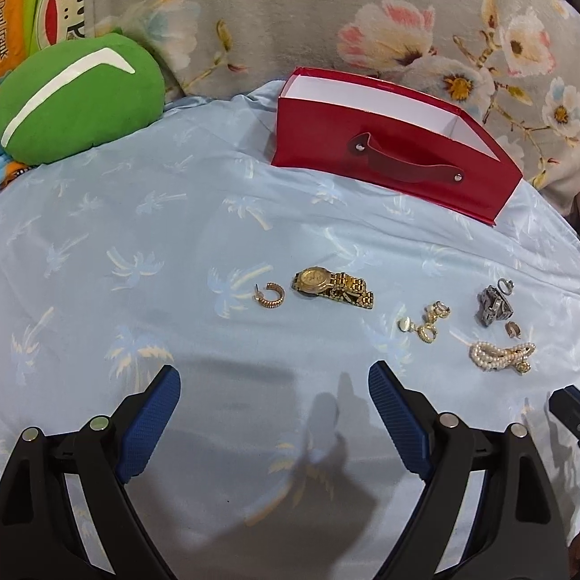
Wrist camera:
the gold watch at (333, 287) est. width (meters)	0.018
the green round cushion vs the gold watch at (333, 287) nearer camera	gold watch
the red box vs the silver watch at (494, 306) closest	silver watch
